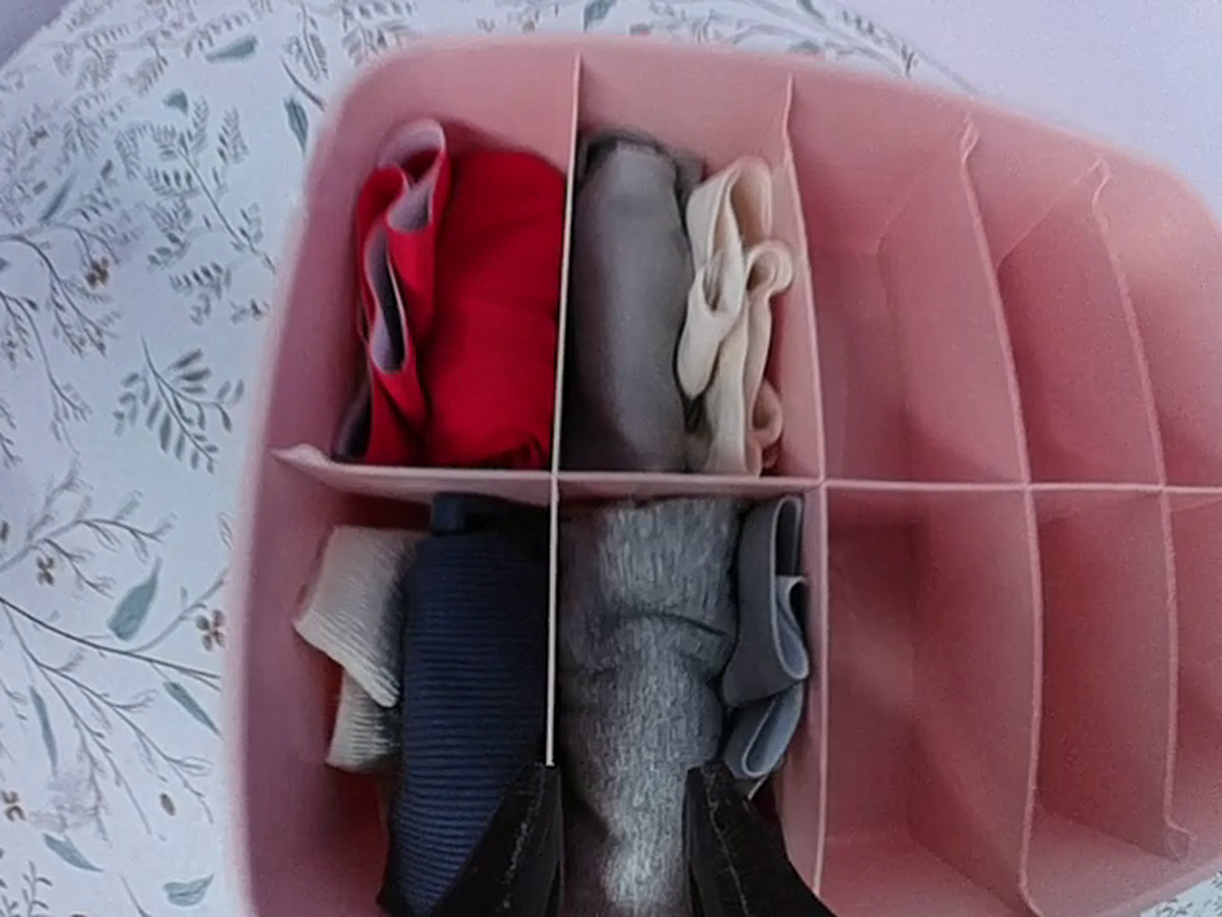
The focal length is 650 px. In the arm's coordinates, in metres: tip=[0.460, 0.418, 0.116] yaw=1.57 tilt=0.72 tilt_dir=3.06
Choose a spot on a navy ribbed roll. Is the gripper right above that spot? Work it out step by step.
Navy ribbed roll: pixel (468, 707)
Going straight down, the gripper lands at: (608, 741)
Error right in the image ≈ -0.031 m
Error up in the image ≈ 0.009 m
Image right, in the arm's axes = (cos(yaw), sin(yaw)) = (cos(1.57), sin(1.57)) = (0.001, 1.000)
Image up, in the arm's axes = (-sin(yaw), cos(yaw)) = (-1.000, 0.001)
Move = error right · image right + error up · image up = -0.031 · (0.001, 1.000) + 0.009 · (-1.000, 0.001) = (-0.009, -0.031) m
Target = tip + move = (0.460, 0.418) + (-0.009, -0.031) = (0.451, 0.387) m
Distance to move = √((-0.009)² + (-0.031)²) = 0.032 m
Lined up (within 0.02 m)? 0.032 ≥ 0.02, so no
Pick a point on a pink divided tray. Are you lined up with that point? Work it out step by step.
Pink divided tray: pixel (917, 249)
Going straight down, the gripper lands at: (608, 741)
Error right in the image ≈ 0.108 m
Error up in the image ≈ 0.143 m
Image right, in the arm's axes = (cos(yaw), sin(yaw)) = (cos(1.57), sin(1.57)) = (0.001, 1.000)
Image up, in the arm's axes = (-sin(yaw), cos(yaw)) = (-1.000, 0.001)
Move = error right · image right + error up · image up = 0.108 · (0.001, 1.000) + 0.143 · (-1.000, 0.001) = (-0.143, 0.108) m
Target = tip + move = (0.460, 0.418) + (-0.143, 0.108) = (0.317, 0.526) m
Distance to move = √((-0.143)² + 0.108²) = 0.179 m
Lined up (within 0.02 m)? 0.179 ≥ 0.02, so no
